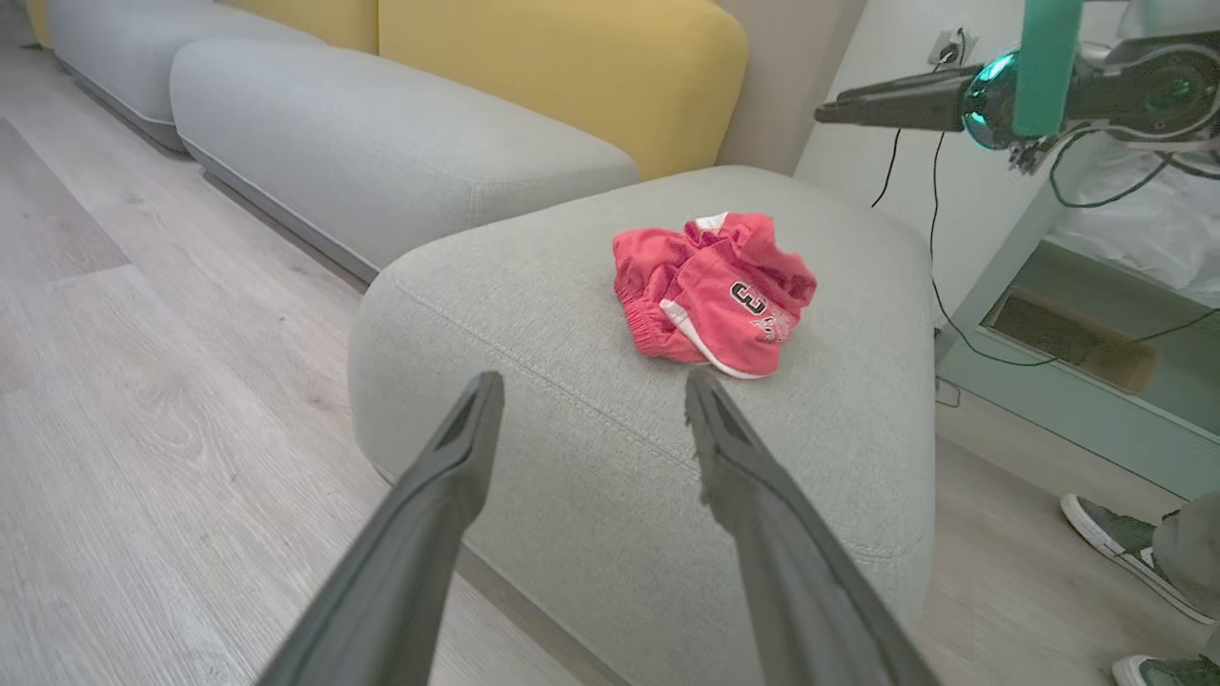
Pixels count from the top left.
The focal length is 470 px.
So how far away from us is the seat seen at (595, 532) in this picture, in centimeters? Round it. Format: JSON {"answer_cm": 36}
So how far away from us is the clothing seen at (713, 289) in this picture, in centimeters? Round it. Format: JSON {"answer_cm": 38}
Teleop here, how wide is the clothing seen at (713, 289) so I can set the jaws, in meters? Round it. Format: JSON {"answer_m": 0.18}
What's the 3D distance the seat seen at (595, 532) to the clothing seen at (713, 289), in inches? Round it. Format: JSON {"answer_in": 8}
